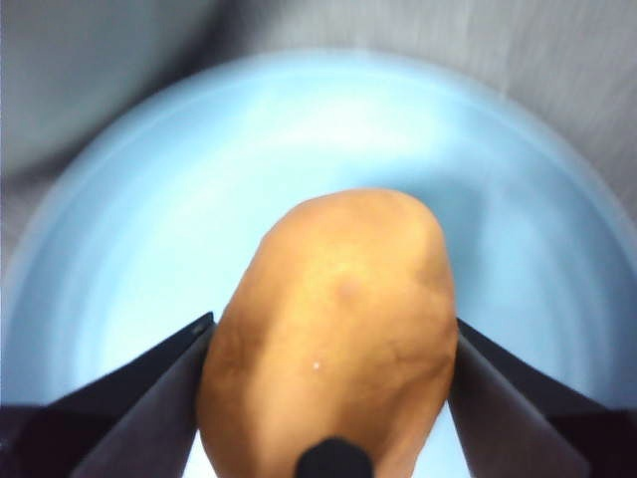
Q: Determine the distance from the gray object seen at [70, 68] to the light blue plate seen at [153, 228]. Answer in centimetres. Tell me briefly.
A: My estimate is 6.0cm.
